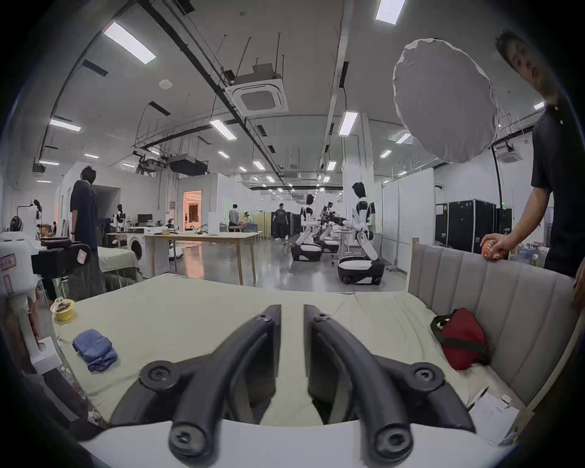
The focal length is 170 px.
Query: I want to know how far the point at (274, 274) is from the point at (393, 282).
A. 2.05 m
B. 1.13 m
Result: A
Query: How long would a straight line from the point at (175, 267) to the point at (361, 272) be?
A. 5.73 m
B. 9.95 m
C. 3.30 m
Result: C
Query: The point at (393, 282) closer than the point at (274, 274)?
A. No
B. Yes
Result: B
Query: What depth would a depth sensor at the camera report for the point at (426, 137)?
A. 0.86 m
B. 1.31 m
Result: A
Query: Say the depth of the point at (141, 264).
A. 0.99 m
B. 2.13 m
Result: B
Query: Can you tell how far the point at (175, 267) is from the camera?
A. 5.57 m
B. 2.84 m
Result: B
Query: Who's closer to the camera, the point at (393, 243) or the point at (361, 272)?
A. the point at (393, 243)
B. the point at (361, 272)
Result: B
